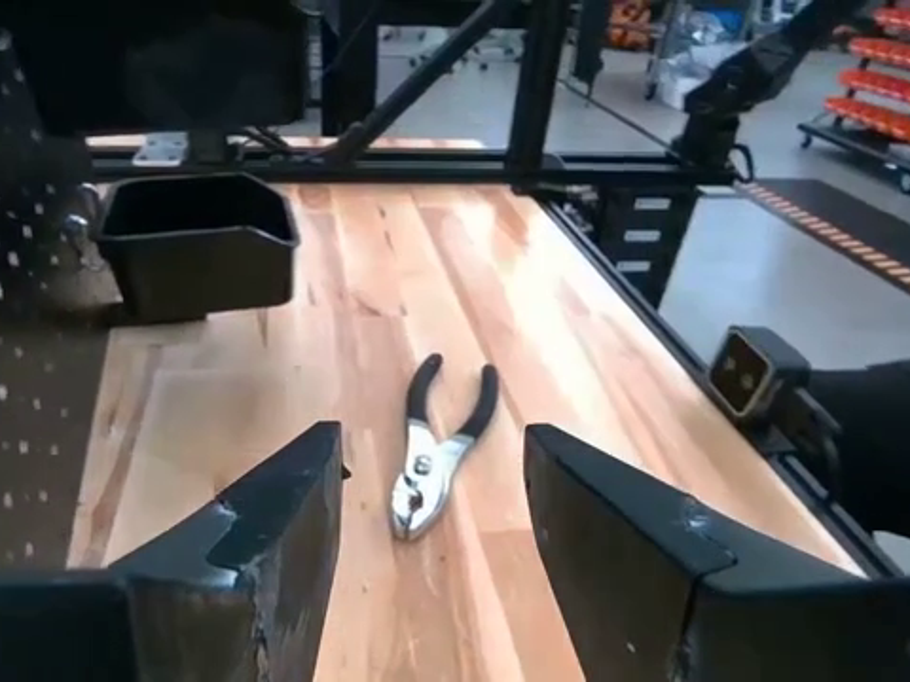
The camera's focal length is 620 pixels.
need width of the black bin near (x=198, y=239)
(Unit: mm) Around 104 mm, I'd say.
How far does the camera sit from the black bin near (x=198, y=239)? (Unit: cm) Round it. It's 32 cm away.
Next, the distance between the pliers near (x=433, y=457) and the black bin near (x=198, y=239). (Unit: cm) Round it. Around 17 cm, point to point.
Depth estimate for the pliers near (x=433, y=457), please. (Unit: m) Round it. It's about 0.33 m away.
